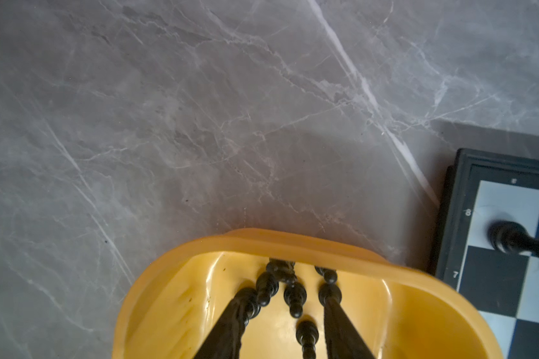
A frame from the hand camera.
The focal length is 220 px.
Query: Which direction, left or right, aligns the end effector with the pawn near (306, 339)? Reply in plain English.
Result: Easy: right.
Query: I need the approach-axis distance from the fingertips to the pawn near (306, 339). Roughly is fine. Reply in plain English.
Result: 1 inch.
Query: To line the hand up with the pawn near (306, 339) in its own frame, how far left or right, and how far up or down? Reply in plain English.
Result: You'd move 0.016 m to the right and 0.060 m down.
